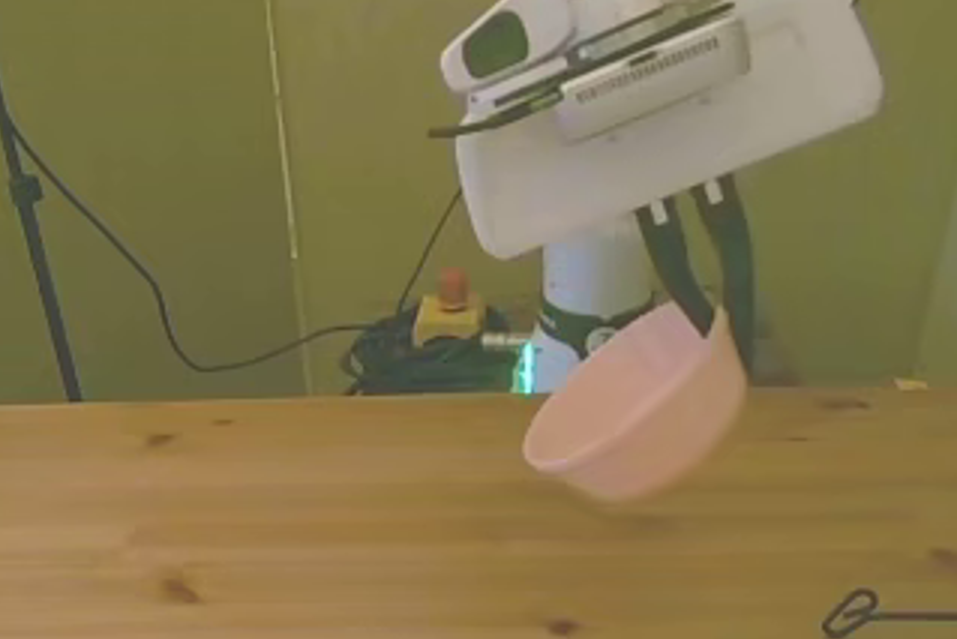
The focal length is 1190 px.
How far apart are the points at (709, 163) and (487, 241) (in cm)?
11.1
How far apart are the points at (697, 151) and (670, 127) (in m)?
0.017
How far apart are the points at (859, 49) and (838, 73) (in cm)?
1.3
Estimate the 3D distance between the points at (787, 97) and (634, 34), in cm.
7.7
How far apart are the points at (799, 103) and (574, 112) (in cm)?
10.3
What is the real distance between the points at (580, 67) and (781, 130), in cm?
9.8
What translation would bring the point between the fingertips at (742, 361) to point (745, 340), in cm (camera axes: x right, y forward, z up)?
-0.2, -1.4, 0.9
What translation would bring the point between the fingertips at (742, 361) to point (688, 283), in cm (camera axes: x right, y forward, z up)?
-3.2, -1.9, 3.6
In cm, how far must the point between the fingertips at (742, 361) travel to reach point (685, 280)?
5.4
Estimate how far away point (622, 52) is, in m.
0.538
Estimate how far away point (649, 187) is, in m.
0.567
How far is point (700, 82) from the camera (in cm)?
55.2
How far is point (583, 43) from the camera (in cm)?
53.2
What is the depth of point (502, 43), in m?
0.542
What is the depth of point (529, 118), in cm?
56.4
